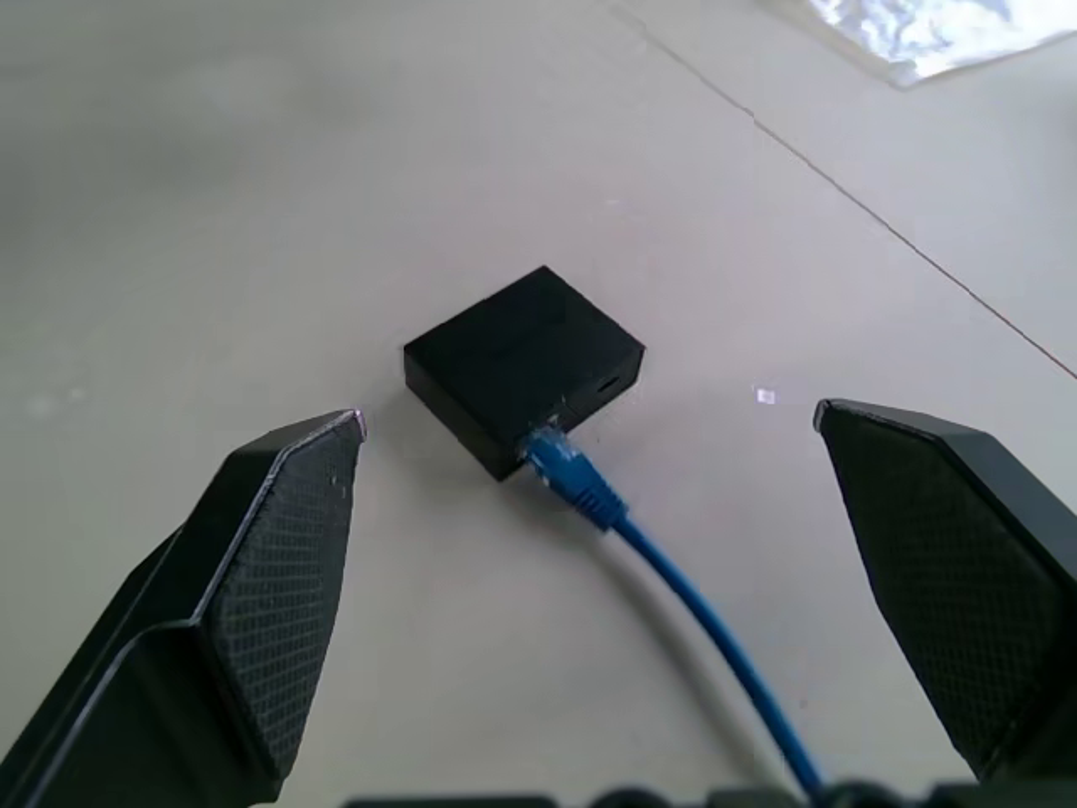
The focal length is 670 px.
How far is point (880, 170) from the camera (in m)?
0.300
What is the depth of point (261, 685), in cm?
6.6
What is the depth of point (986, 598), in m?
0.066
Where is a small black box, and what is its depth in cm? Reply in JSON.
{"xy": [532, 357], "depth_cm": 19.2}
